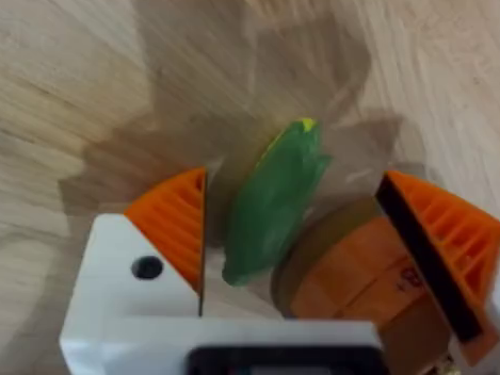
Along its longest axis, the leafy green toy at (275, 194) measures 0.10m.
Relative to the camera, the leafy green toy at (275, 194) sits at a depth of 0.20m.
